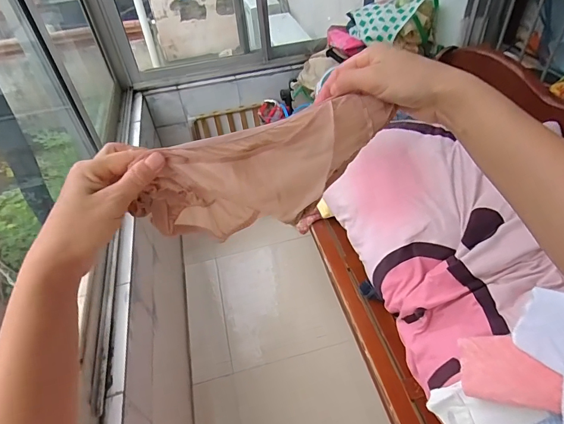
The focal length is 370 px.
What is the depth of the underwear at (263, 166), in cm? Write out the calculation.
Edge pixels: (129, 211), (369, 141)
Physical span ~ 24.9 cm
Span in pixels = sqrt((369 - 129)**2 + (211 - 141)**2) = 250 px
Distance = focal length * physical span / span in pixels = 370 * 24.9 / 250 = 36.9 cm
